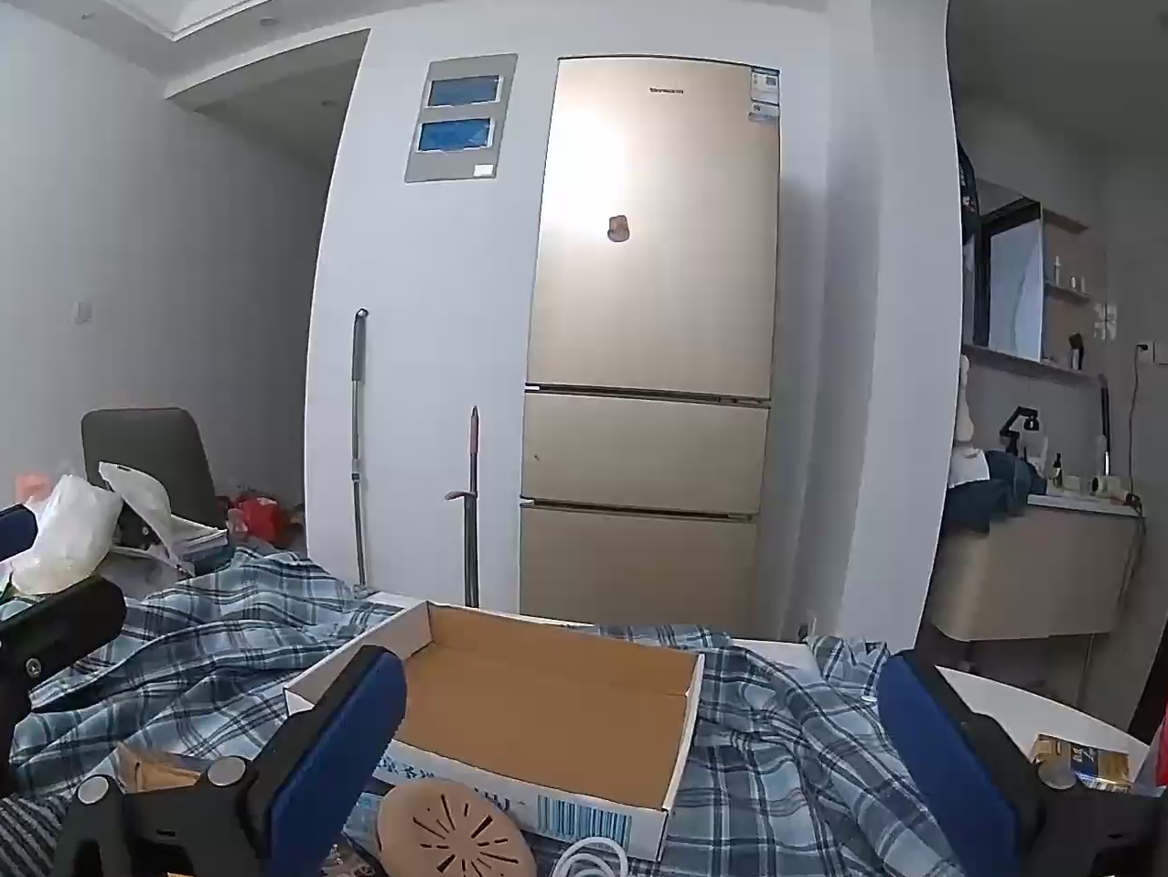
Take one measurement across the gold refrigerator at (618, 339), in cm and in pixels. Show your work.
Actual span ≈ 51.0 cm
Endpoints: (531, 333), (771, 350)
Span in the image = √((771 − 531)² + (350 − 333)²) = 241 px
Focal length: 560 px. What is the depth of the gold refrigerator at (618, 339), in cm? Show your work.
Distance = focal length × actual span ÷ span in the image = 560 × 51.0 ÷ 241 = 118.5 cm
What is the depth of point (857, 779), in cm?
26.2
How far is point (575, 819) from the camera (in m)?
0.242
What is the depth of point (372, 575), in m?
1.789
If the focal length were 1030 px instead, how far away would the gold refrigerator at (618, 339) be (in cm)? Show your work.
Distance = focal length × actual span ÷ span in the image = 1030 × 51.0 ÷ 241 = 218.0 cm
